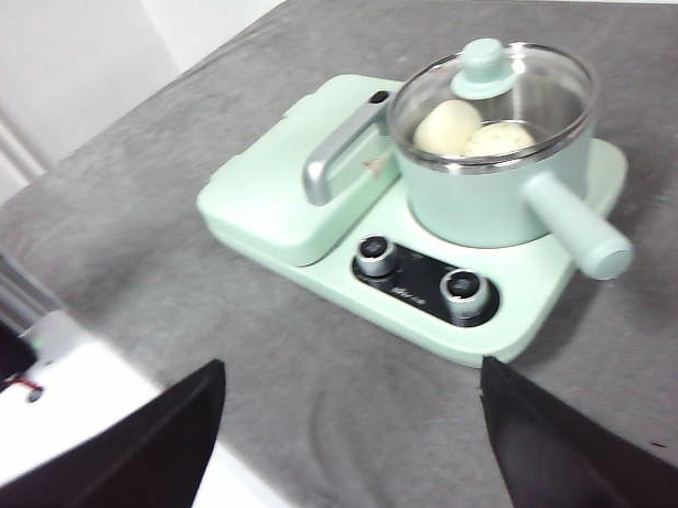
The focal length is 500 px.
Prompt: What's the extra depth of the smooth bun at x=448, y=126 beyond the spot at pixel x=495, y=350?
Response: About 3.0 in.

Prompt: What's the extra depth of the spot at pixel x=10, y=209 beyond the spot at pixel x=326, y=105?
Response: About 9.1 in.

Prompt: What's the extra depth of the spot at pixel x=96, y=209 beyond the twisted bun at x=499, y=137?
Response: About 12.9 in.

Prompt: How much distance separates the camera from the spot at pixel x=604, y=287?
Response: The spot at pixel x=604, y=287 sits about 16.3 in away.

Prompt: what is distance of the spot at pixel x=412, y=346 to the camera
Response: That's 16.8 in.

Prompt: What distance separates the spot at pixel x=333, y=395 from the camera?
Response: Somewhere near 16.5 in.

